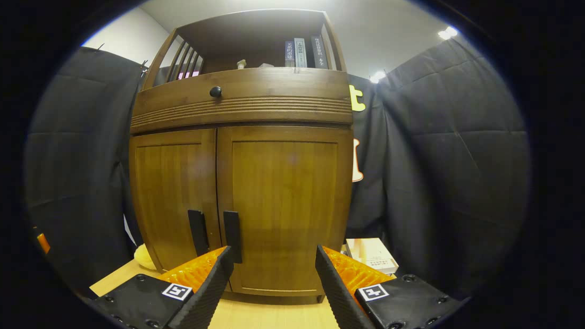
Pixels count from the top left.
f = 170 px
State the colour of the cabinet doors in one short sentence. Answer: The cabinet doors are brown.
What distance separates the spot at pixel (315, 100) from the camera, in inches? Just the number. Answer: 12.2
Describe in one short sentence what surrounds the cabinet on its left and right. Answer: Dark curtains hang on both sides of the cabinet.
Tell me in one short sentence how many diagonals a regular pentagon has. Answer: A regular pentagon has five diagonals.
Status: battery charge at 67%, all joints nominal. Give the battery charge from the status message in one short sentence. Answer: The battery charge is 67%.
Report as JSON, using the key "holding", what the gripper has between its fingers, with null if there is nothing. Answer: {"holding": null}
